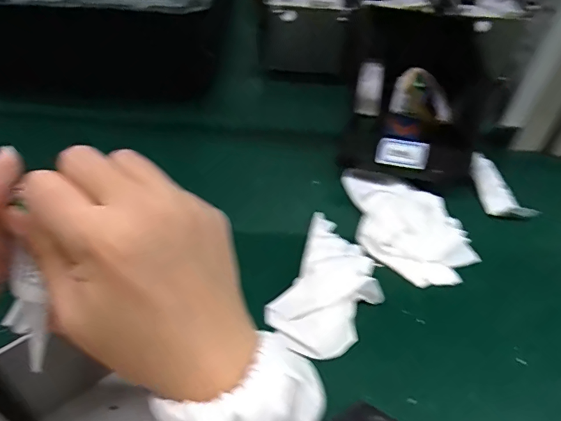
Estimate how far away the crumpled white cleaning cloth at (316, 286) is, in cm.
46.5
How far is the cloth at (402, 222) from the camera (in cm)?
52.6
